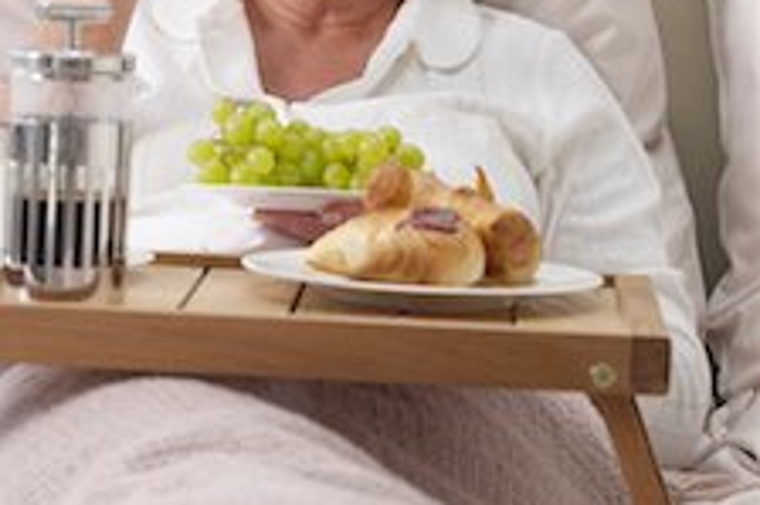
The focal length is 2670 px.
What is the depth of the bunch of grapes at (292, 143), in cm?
194.9
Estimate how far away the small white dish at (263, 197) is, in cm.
189.4
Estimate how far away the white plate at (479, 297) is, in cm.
169.7
